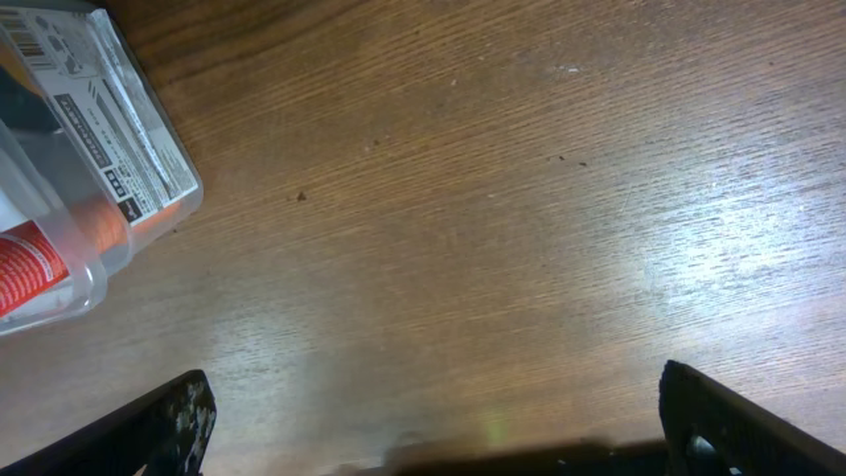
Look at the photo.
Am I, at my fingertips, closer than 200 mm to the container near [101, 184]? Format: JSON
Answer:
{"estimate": true}
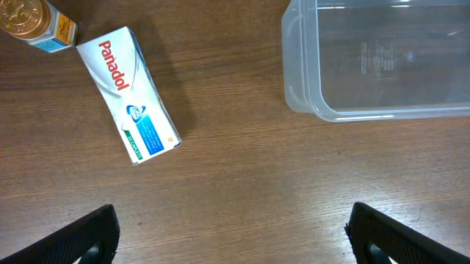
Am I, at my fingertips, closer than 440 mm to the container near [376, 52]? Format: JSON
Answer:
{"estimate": true}
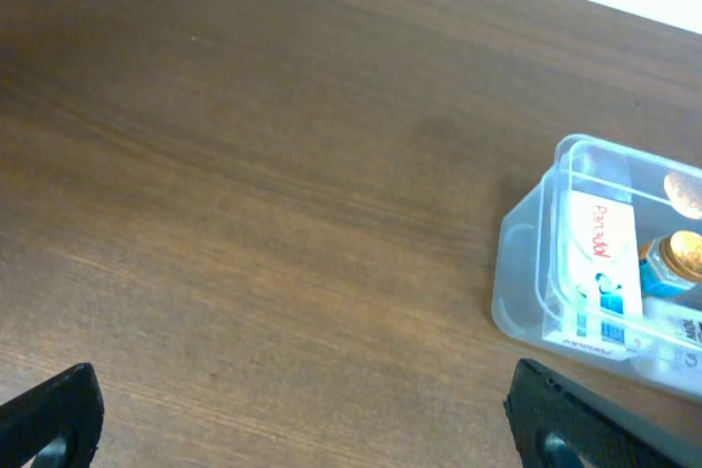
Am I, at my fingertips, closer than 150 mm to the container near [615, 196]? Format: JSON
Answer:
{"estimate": false}
